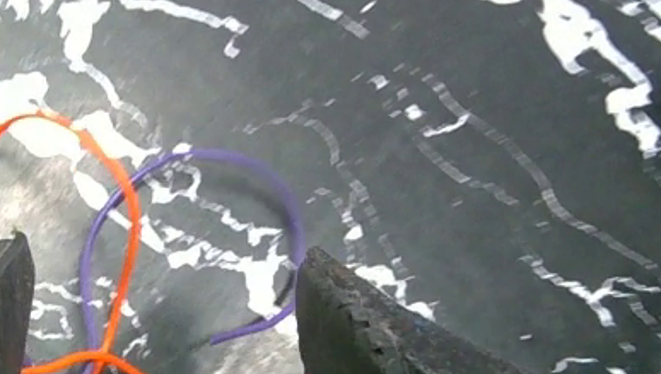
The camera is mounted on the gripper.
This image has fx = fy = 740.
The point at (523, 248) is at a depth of 9.1 inches.
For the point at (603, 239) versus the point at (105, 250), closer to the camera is the point at (105, 250).
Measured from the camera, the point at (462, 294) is 8.5 inches away.
